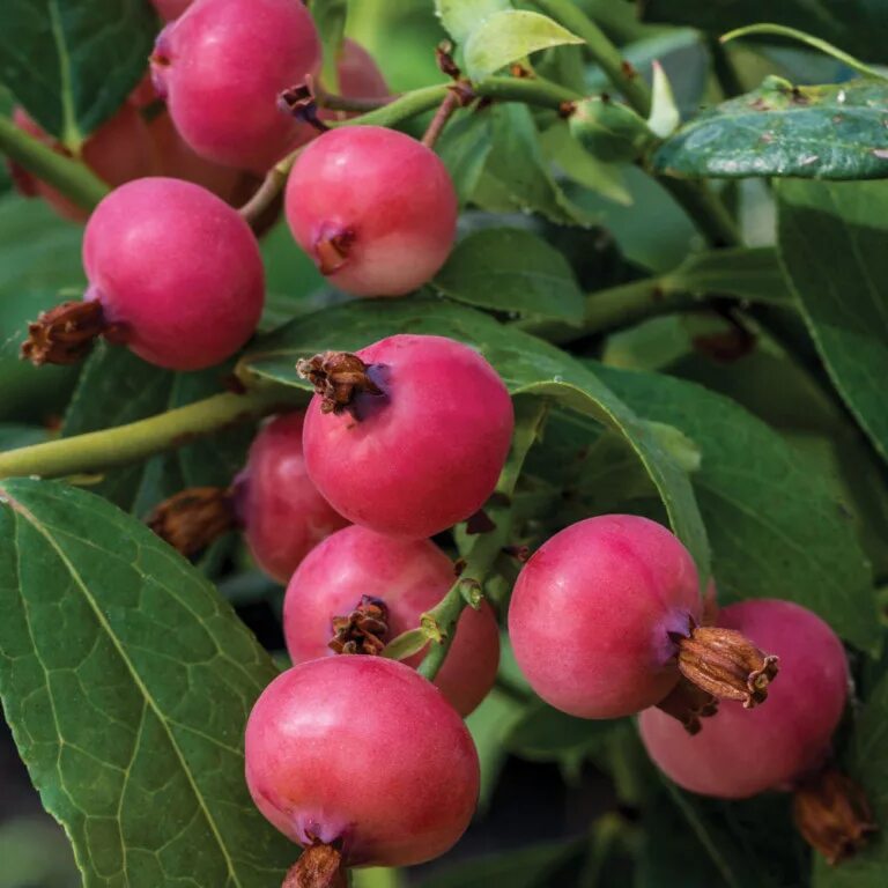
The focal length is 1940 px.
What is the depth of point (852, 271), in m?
0.14
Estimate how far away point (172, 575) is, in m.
0.12
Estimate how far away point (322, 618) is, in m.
0.11
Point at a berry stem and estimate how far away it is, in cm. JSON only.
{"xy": [483, 541], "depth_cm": 11.1}
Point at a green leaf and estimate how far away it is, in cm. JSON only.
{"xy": [510, 364], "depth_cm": 11.4}
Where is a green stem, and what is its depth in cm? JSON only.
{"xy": [616, 310], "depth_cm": 15.2}
